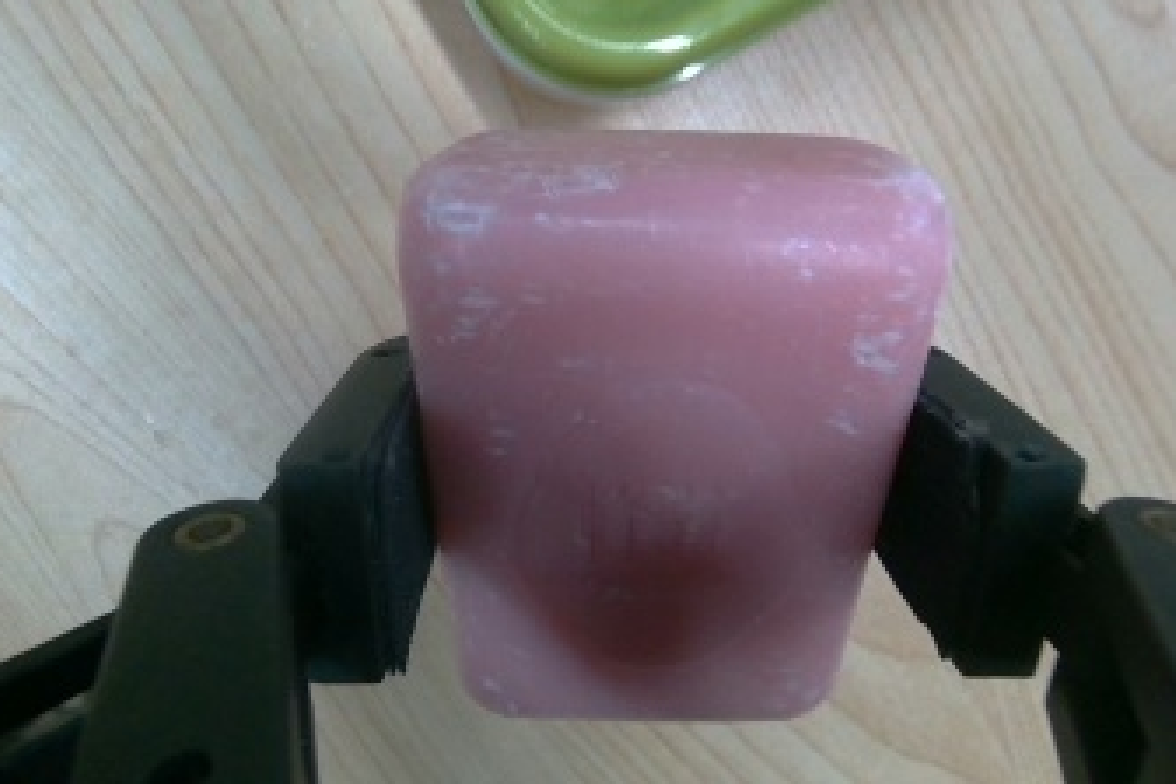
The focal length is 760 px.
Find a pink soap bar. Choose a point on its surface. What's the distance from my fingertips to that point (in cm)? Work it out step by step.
Where the fingertips would meet: pixel (664, 407), depth ≈ 11.2 cm
Pink soap bar: pixel (673, 285), depth ≈ 6.0 cm
Forward = object depth − fingertip depth = 6.0 − 11.2 = -5.2 cm
Right of the fingertips ≈ -0.3 cm
Down from the fingertips ≈ -1.3 cm
Total distance = √(forward² + right² + down²) = √((-5.2)² + (-0.3)² + (-1.3)²) = 5.4 cm
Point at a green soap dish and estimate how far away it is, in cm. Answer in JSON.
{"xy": [607, 19], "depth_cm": 10.1}
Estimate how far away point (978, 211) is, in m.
0.146
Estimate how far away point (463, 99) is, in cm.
13.4
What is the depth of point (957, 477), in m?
0.067
